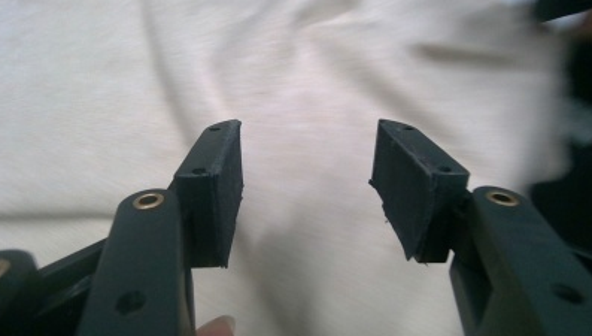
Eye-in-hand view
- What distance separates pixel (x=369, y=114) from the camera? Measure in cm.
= 18.3
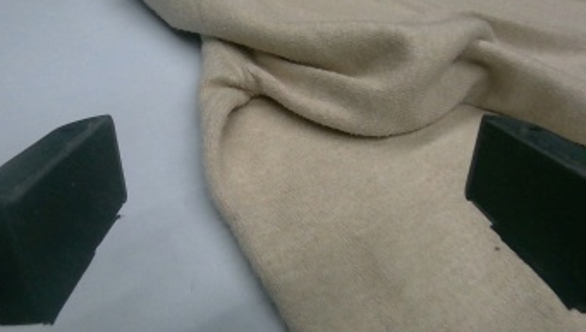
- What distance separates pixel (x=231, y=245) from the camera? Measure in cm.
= 13.7
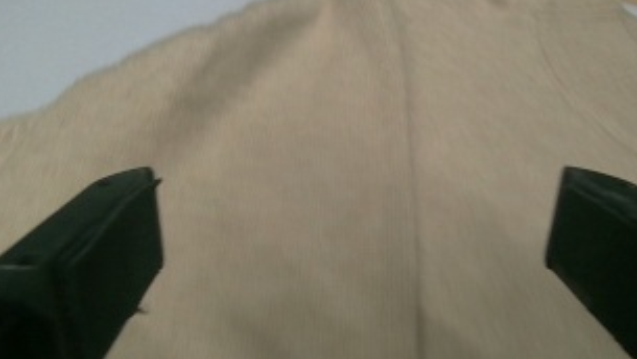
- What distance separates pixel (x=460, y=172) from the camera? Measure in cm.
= 15.6
